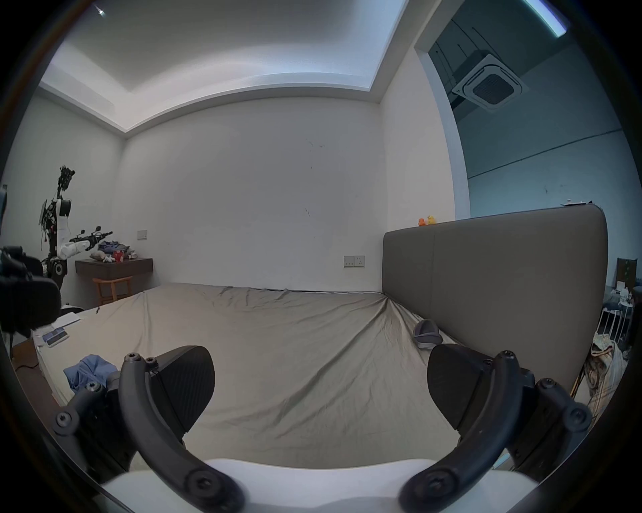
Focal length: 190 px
- The surface at (329, 238) from the surface at (305, 166), distance? (in cm) Round it. Write numbers in words.
- sixty-five centimetres
- The surface at (230, 375) from the surface at (398, 207), distance? (in cm) Round it. Write numbers in words.
- one hundred forty-three centimetres
- The surface at (256, 193) from the surface at (450, 168), distance? (in cm) Round it. Write numbers in words.
- one hundred forty-one centimetres
- How far off is the surface at (256, 193) from whoever took this picture? (in cm) Round it. Write numbers in words.
- one hundred forty-nine centimetres
- checking depth order, the surface at (230, 375) or the surface at (450, 168) nearer the camera?
- the surface at (230, 375)
